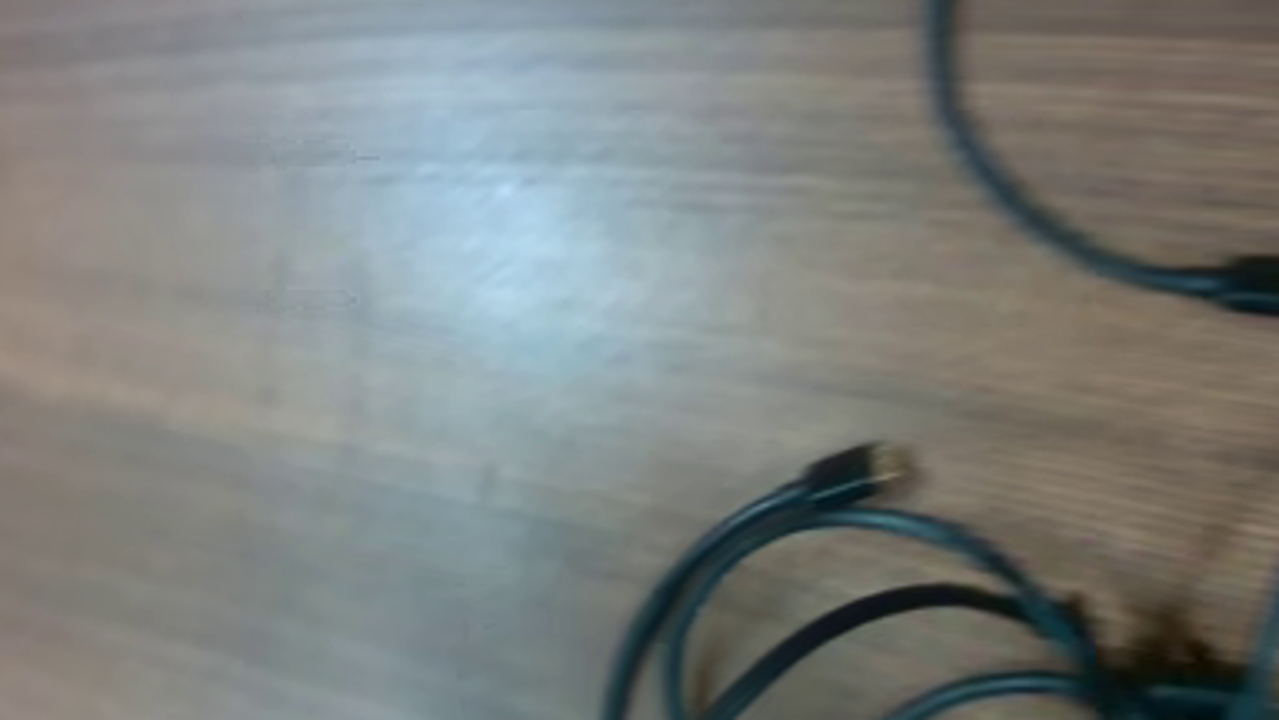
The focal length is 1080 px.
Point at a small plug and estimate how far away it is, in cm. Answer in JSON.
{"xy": [864, 468], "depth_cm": 30.5}
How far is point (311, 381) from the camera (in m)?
0.390
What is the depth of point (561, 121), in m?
0.343
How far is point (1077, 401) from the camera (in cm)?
28.1
